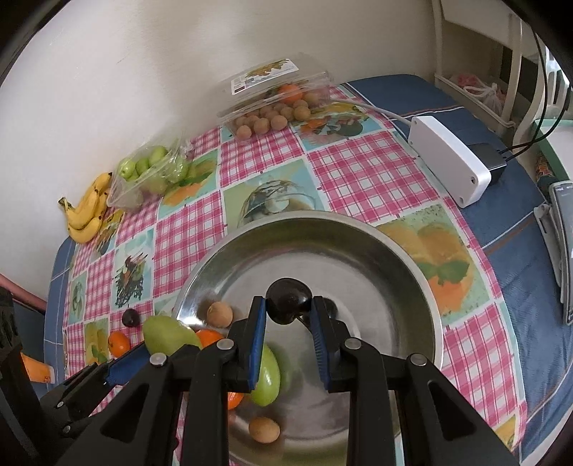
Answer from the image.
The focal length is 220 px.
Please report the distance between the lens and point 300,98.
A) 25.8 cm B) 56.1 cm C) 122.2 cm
A) 25.8 cm
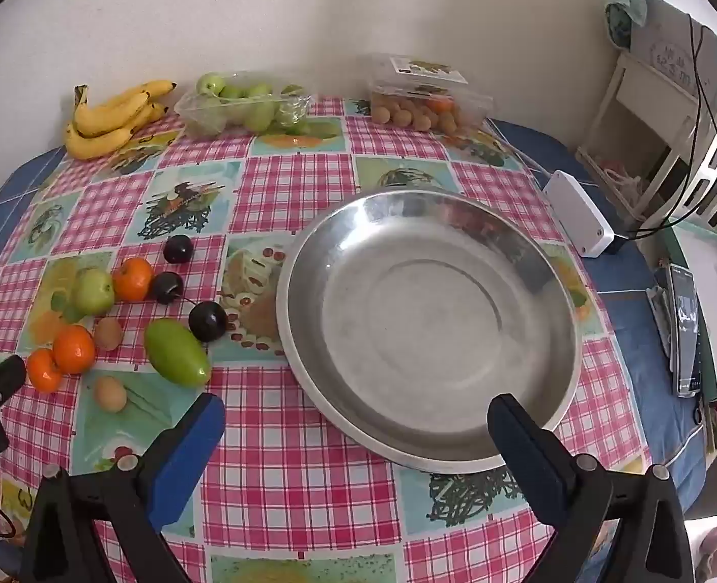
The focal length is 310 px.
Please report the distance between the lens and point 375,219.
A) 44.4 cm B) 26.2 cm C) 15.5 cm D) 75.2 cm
B) 26.2 cm
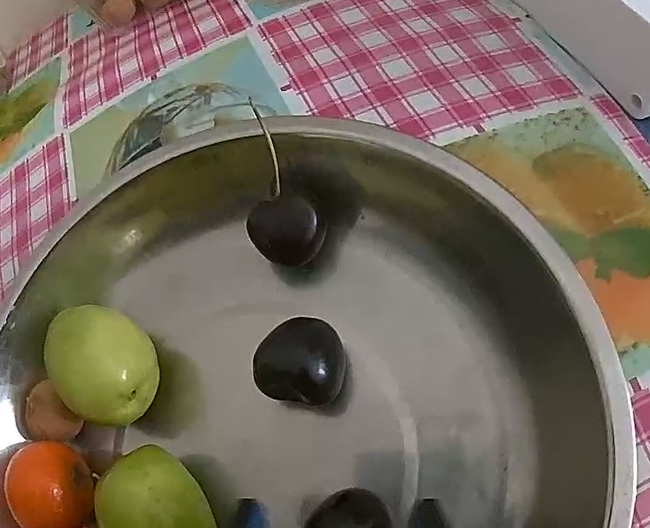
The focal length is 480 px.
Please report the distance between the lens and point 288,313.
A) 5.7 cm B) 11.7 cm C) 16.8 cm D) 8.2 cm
C) 16.8 cm
